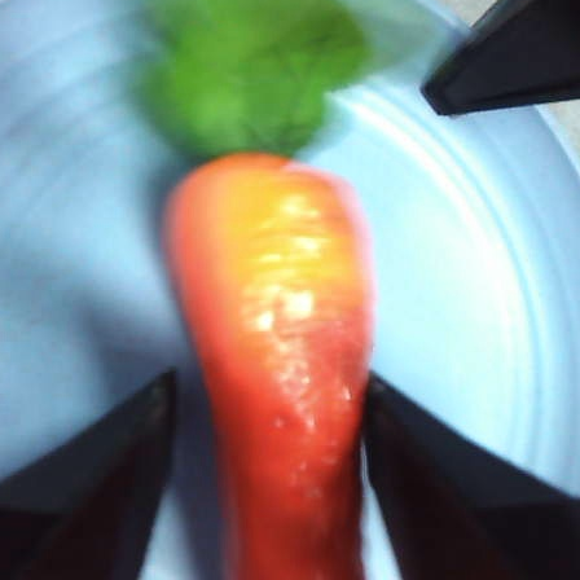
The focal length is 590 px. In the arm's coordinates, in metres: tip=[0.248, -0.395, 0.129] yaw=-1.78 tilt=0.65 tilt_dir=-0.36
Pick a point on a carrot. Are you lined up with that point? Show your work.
Carrot: pixel (278, 348)
Going straight down, the gripper lands at: (268, 388)
Offset right in the picture ≈ 0.001 m
Offset up in the picture ≈ 0.006 m
Picture right, in the arm's axes = (cos(yaw), sin(yaw)) = (cos(-1.78), sin(-1.78)) = (-0.208, -0.978)
Picture up, in the arm's axes = (-sin(yaw), cos(yaw)) = (0.978, -0.208)
Move = offset right * picture right + offset up * picture up = 0.001 * (-0.208, -0.978) + 0.006 * (0.978, -0.208) = (0.006, -0.002) m
Target = tip + move = (0.248, -0.395) + (0.006, -0.002) = (0.254, -0.397) m
Distance to move = sqrt(0.006^2 + (-0.002)^2) = 0.006 m
Lined up (within 0.02 m)? 0.006 < 0.02, so yes
